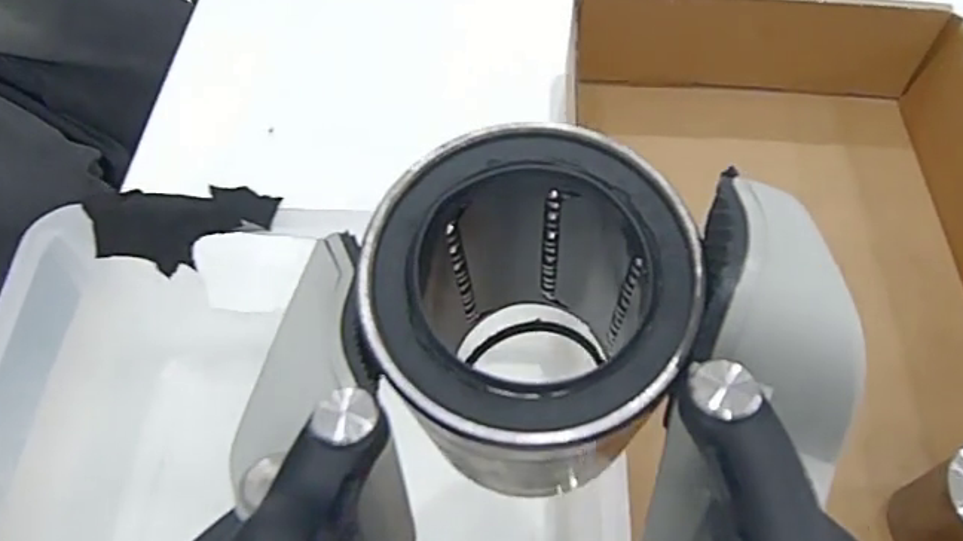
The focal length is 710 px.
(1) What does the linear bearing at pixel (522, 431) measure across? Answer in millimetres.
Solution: It's about 51 mm across.
